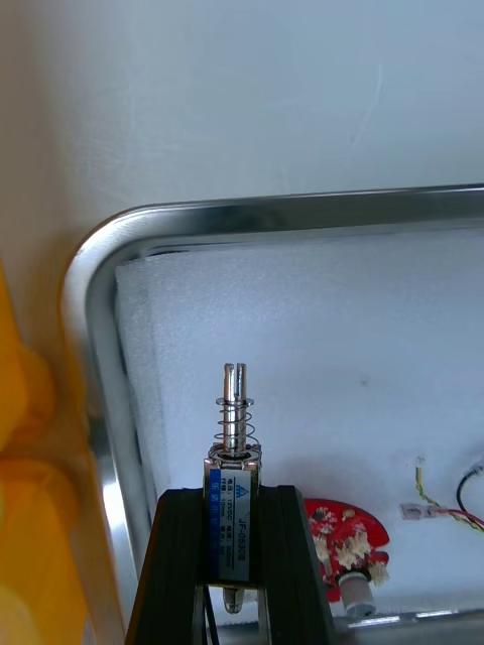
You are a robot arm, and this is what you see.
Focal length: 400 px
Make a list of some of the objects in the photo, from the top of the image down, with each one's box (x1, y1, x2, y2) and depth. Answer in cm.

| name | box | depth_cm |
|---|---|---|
| metal tray | [62, 185, 484, 638] | 14.6 |
| white foam sheet | [117, 229, 484, 612] | 18.8 |
| yellow plastic bin | [0, 459, 94, 645] | 14.4 |
| red circuit board | [305, 499, 389, 602] | 19.5 |
| wire connector | [399, 503, 443, 520] | 21.6 |

